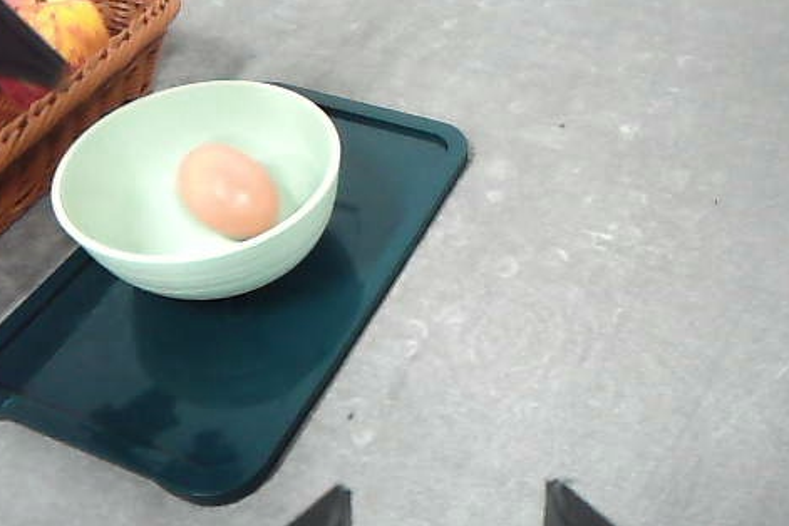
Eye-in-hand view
- far object the apple at (56, 10) vs the tray at (190, 394): apple
- lens-to-bowl at (116, 201) distance (m): 0.387
- true width of the bowl at (116, 201) (m): 0.132
